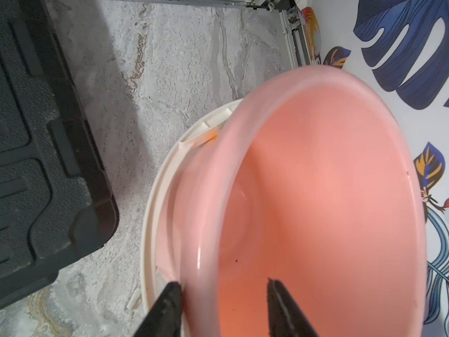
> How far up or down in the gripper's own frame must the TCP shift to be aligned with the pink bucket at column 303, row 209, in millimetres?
The gripper should go 27 millimetres down.
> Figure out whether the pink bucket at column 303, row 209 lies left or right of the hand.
From what I can see, right.
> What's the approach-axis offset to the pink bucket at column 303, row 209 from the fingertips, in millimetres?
89 millimetres ahead.
